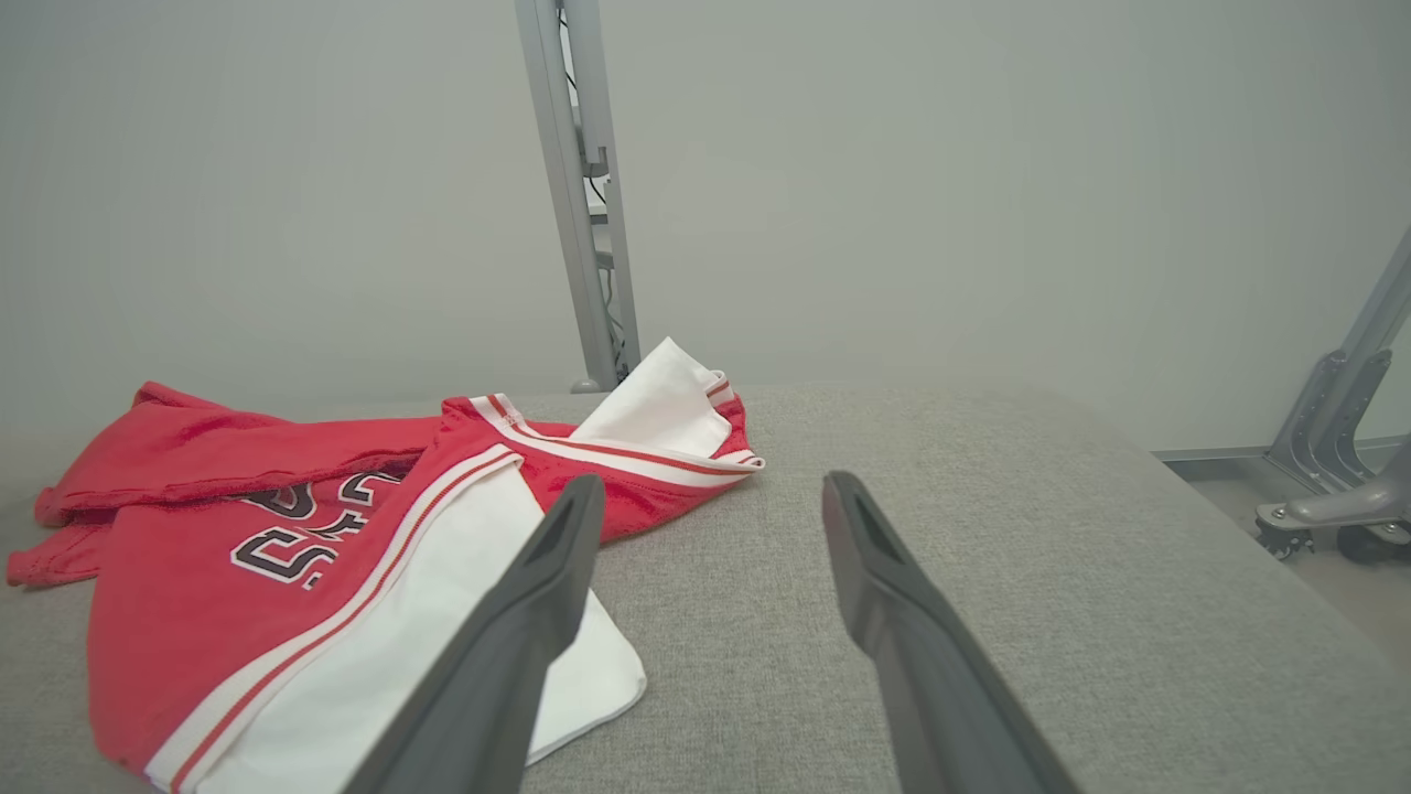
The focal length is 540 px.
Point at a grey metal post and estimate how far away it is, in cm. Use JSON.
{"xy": [579, 200], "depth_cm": 58.5}
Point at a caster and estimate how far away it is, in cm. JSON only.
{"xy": [1285, 542], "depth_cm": 65.5}
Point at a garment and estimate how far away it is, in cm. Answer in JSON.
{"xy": [277, 551], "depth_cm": 22.8}
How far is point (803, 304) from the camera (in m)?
0.653
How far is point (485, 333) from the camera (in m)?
0.652
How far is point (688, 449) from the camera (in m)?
0.279
